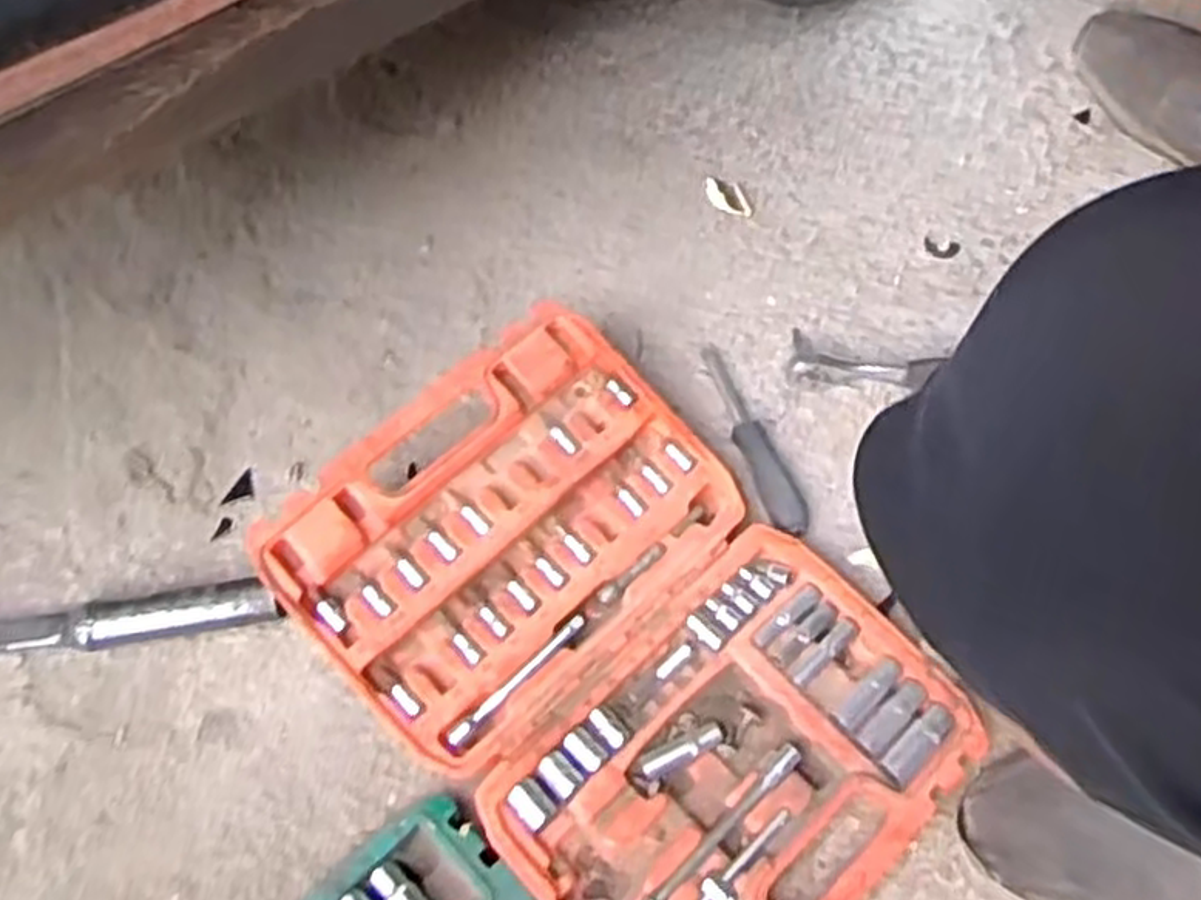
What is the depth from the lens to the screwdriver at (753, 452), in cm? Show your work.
Edges: (704, 346), (800, 539)
True size across the view ~ 14.5 cm
Size in the image = sqrt((800 - 704)**2 + (539 - 346)**2) = 216 px
Focal length ~ 1080 px
Distance from the camera = focal length * true size / size in the image = 1080 * 14.5 / 216 = 72.5 cm
